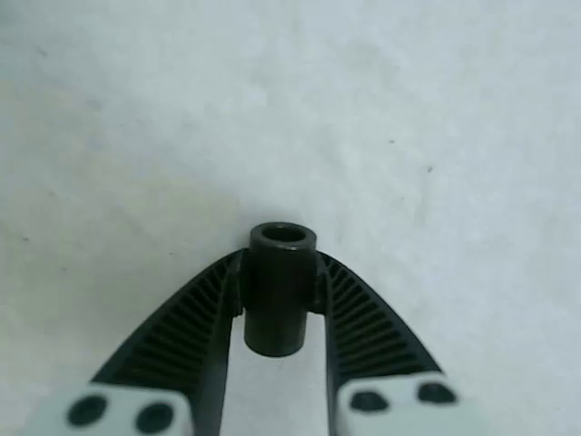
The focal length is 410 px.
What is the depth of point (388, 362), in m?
0.087
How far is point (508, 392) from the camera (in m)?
0.145
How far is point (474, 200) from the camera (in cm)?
12.6
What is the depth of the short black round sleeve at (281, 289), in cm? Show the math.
Real size ≈ 4.1 cm
Edges: (281, 222), (281, 356)
Apparent size = 356 - 222 = 134 px
Distance = focal length · real size / apparent size = 410 · 4.1 / 134 = 12.5 cm
